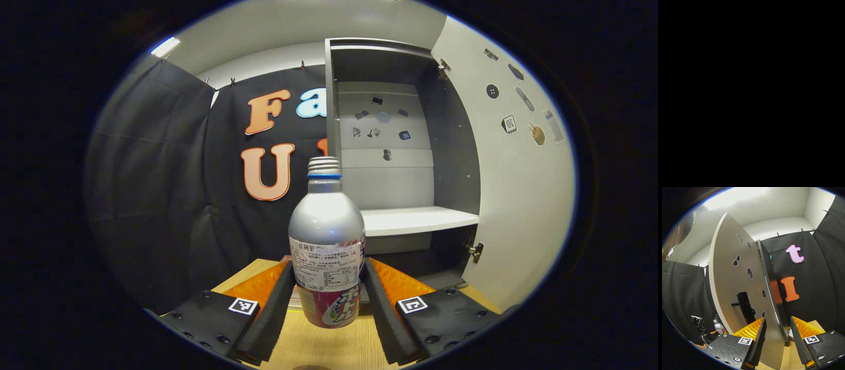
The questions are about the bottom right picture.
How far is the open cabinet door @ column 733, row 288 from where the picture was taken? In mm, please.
172
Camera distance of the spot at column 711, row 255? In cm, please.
14.1
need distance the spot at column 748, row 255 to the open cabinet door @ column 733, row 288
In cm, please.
19.9
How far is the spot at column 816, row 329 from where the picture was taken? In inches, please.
2.4
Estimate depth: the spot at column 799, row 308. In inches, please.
27.7
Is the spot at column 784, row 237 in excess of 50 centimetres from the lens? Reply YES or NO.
YES.
